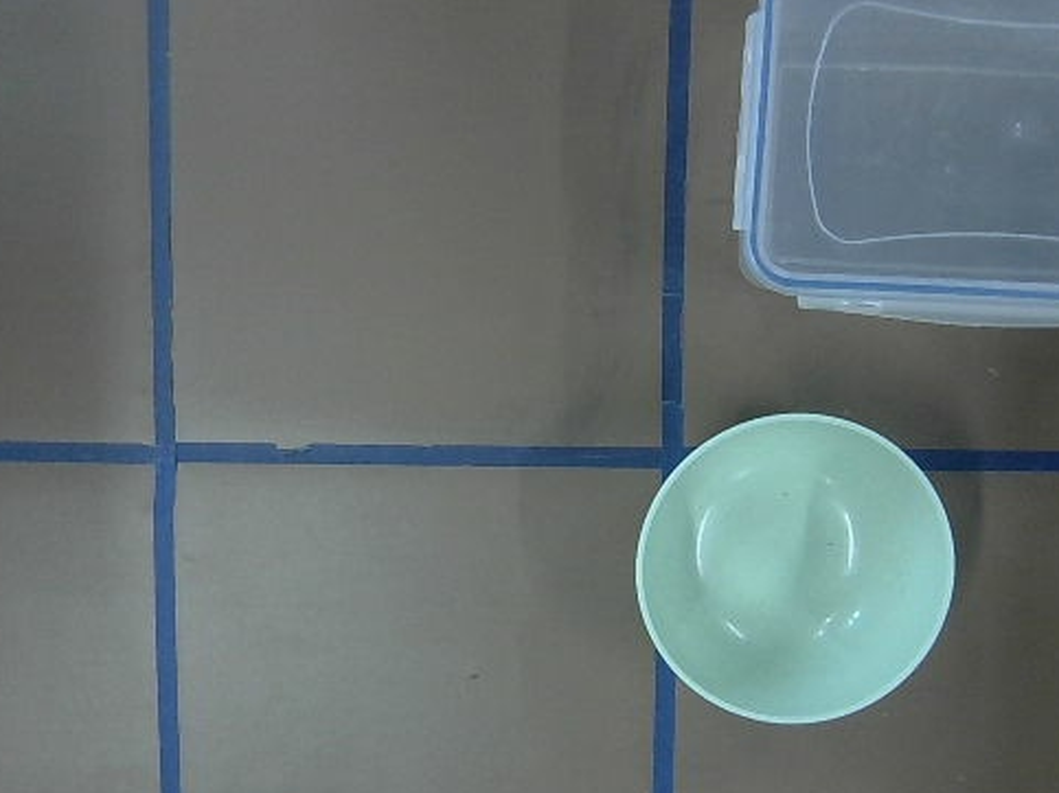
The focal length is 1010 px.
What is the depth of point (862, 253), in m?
0.398
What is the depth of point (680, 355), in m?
0.478
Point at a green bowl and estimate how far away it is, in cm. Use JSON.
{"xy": [794, 557], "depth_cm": 47.8}
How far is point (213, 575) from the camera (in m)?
0.494
